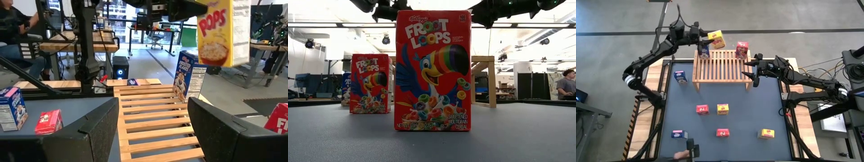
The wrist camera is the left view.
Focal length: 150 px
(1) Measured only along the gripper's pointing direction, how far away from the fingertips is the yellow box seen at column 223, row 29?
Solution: 13.9 centimeters.
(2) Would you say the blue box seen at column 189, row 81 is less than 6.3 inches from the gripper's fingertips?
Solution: No.
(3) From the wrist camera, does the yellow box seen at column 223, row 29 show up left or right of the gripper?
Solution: Right.
